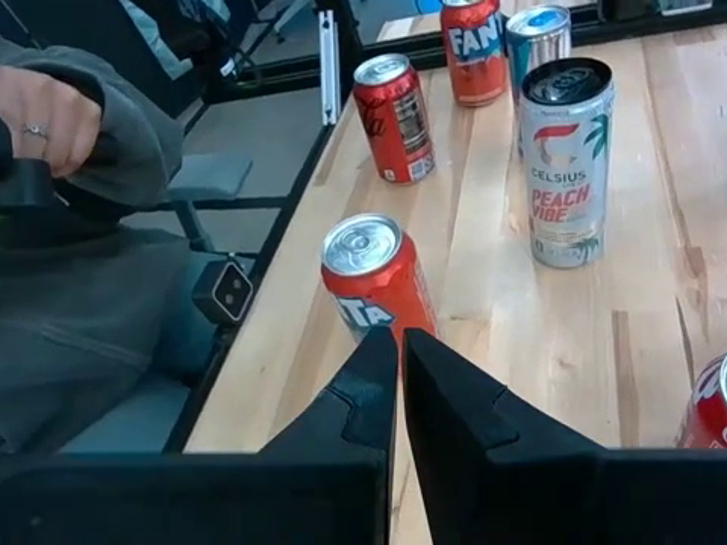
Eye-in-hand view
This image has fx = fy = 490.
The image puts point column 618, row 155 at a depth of 0.474 m.
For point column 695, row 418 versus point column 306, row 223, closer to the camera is point column 695, row 418.
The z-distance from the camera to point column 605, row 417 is 0.320 m.
